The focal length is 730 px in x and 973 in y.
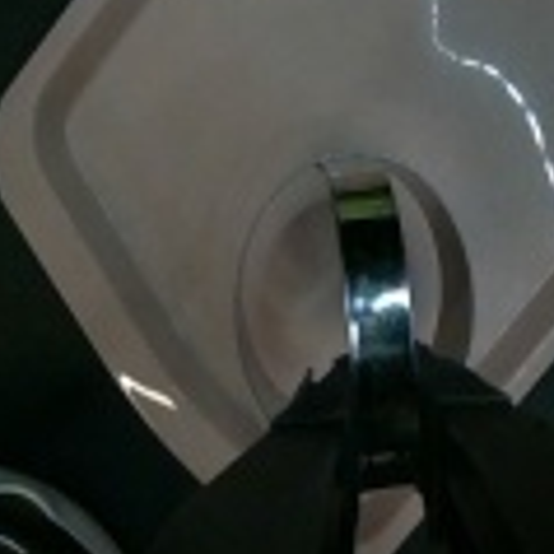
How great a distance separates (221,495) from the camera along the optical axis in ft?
0.305

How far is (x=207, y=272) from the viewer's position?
215 mm

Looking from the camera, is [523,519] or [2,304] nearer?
[523,519]

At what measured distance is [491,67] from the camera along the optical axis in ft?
0.704

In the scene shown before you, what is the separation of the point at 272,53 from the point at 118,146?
48 millimetres

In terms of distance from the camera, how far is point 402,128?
21.5 cm

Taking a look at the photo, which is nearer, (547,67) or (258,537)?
(258,537)

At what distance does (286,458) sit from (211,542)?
2.0cm

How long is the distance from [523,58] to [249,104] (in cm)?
8.3

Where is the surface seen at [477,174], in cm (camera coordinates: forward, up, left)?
(21.6, 2.3, -6.0)

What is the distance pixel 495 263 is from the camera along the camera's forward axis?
0.713ft

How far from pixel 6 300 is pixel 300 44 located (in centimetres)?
10.1

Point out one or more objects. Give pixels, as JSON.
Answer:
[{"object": "cookie cutter", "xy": [370, 253]}]

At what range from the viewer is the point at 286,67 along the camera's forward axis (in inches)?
8.39

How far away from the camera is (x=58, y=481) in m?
0.222

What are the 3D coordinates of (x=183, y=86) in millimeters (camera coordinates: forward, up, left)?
(213, 41, 26)

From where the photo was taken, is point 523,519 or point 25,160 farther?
point 25,160

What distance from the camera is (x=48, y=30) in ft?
0.703
